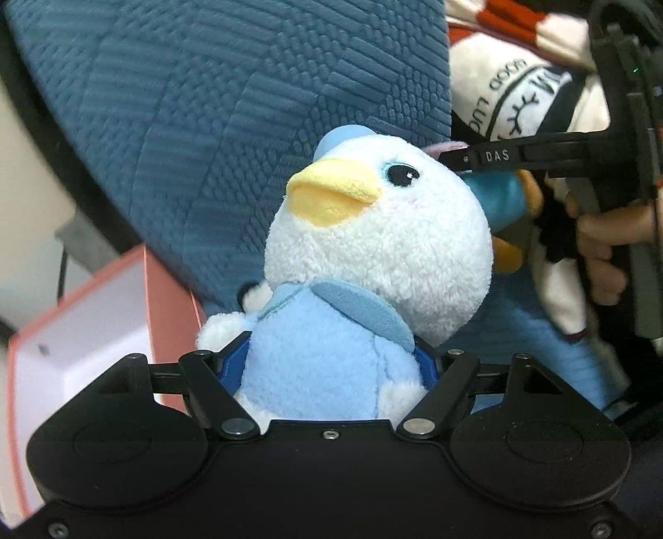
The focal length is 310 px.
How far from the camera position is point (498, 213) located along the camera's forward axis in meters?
0.25

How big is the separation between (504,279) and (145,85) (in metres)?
0.41

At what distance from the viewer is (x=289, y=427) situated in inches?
2.46

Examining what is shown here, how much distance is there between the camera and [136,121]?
8.21 inches

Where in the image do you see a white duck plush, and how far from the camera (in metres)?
(373, 257), 0.119 metres

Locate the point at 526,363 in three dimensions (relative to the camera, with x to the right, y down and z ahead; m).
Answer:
(0.063, 0.031, 0.081)

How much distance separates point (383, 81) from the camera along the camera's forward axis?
264mm

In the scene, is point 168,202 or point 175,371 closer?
point 175,371

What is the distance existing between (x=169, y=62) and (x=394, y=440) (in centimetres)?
27.7

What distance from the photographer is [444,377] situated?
0.272 ft

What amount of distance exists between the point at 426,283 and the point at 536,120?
279 mm

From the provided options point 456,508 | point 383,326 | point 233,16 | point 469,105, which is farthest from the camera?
point 469,105

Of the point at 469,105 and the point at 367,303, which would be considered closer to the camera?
the point at 367,303

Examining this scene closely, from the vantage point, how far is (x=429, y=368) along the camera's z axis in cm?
10.1

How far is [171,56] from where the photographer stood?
0.18 metres

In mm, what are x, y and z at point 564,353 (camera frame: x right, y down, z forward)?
(257, 97, 257)

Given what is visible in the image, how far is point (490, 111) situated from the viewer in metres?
0.29

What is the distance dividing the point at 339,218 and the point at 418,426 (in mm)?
84

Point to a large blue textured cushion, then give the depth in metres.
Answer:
(232, 125), 0.249 metres
